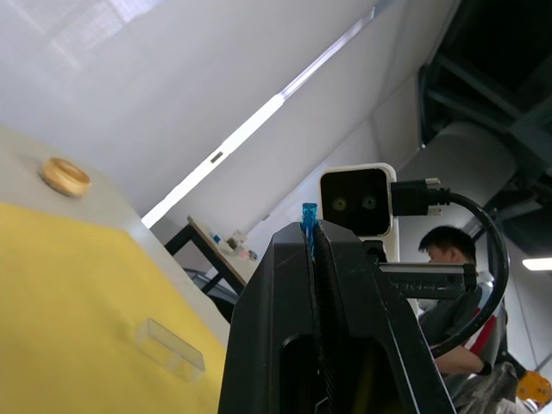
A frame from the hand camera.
From the camera's point of view, which is nearer: pixel (300, 228) or pixel (348, 220)? Reply in plain English. -> The nearer to the camera, of pixel (300, 228) and pixel (348, 220), is pixel (300, 228).
How far is pixel (346, 269) located from pixel (300, 228)? Give it in centimetres. Reply in plain English. -> Pixel (346, 269) and pixel (300, 228) are 2.3 centimetres apart.
From this vantage point, how far off is pixel (302, 286)? Give it in centimetres. Reply in plain English. -> Looking through the camera, pixel (302, 286) is about 6.5 centimetres away.
Let me know whether pixel (57, 164) is farther from the camera than 40 centimetres. -> yes
distance camera pixel (491, 307)
Give it in centimetres. Reply in plain English. -> The distance between the lens and pixel (491, 307) is 15.7 centimetres.
